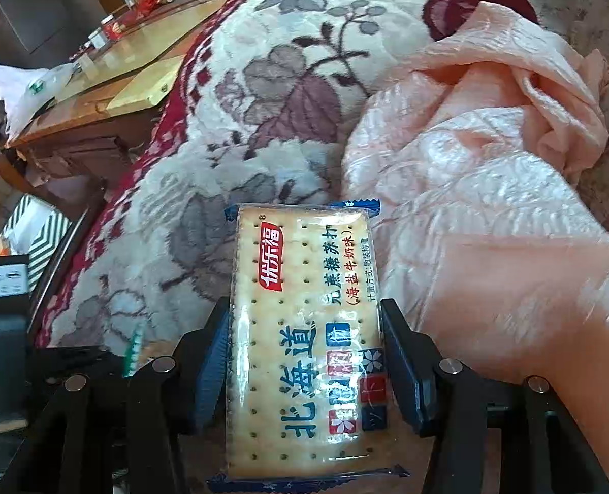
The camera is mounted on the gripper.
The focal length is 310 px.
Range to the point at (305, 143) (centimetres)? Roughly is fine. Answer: Around 33 centimetres
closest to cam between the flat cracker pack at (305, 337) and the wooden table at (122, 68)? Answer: The flat cracker pack
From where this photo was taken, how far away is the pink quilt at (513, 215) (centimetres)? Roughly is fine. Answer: Around 11 centimetres
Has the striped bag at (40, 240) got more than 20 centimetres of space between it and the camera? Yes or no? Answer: Yes
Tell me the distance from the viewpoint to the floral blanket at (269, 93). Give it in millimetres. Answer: Around 326 millimetres
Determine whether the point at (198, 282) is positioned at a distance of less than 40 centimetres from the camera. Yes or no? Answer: Yes
